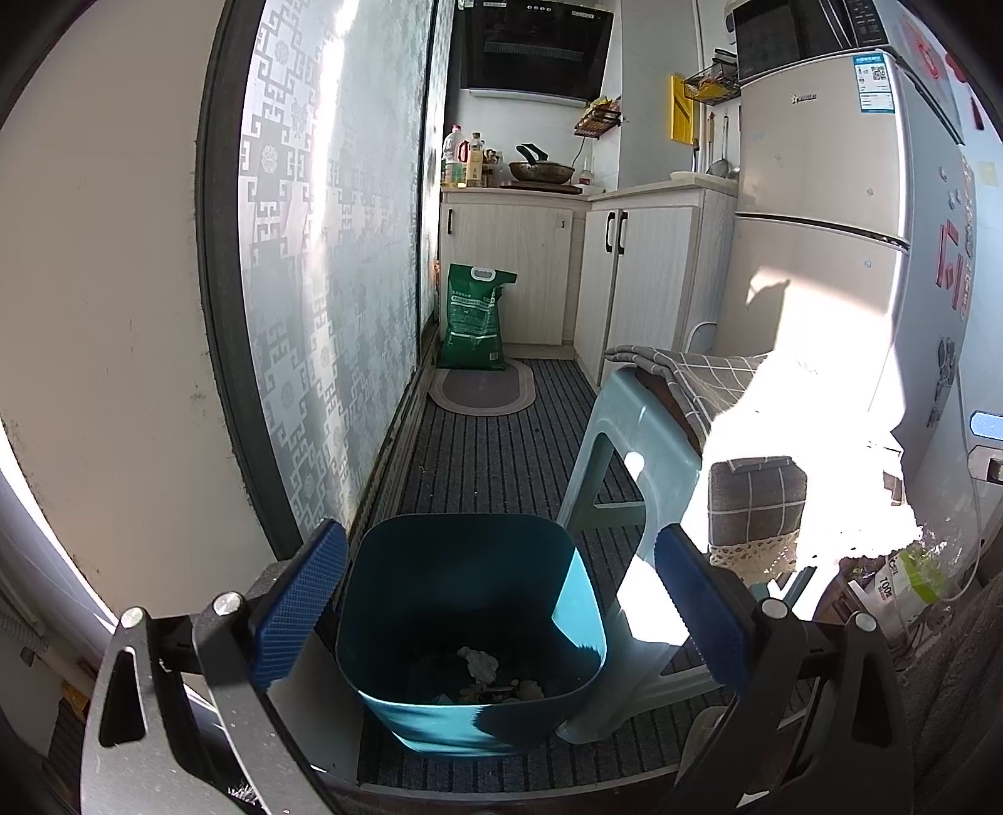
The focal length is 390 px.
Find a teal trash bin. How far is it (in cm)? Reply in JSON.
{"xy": [503, 587], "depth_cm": 45.5}
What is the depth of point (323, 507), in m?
0.450
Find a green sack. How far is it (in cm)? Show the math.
Position in the image: (471, 343)
Edges: (470, 368), (483, 268)
Size in pixels = √((483 - 470)² + (368 - 268)²) = 101 px
True size ≈ 41.3 cm
Depth = focal length × true size / size in pixels = 390 × 41.3 / 101 = 159.5 cm
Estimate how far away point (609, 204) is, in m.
1.162
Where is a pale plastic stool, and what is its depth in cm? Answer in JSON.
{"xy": [645, 629], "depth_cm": 29.5}
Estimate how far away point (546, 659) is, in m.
0.442
